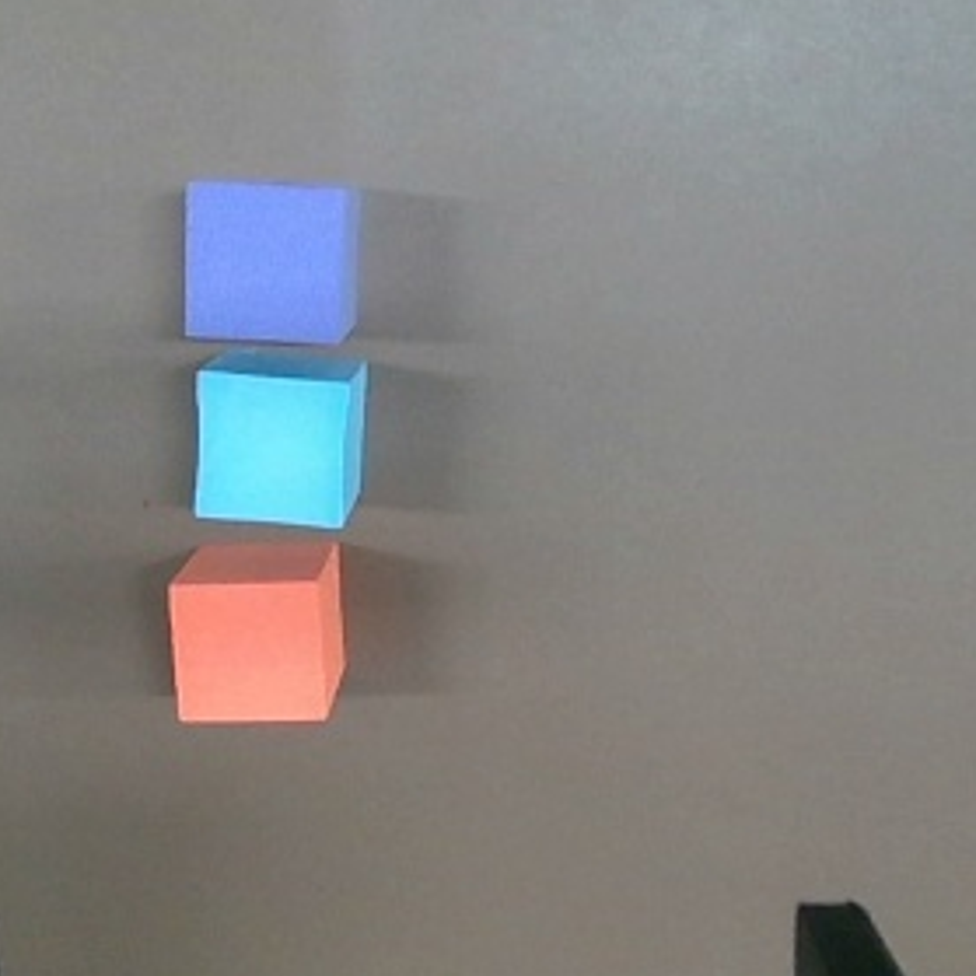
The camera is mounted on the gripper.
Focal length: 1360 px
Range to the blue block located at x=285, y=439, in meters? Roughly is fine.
0.54
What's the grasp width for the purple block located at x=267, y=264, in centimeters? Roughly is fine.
7
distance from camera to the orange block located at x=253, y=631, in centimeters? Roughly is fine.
56
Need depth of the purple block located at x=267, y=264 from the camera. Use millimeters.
521
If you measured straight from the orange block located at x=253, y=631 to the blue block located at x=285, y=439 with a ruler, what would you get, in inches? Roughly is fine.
3
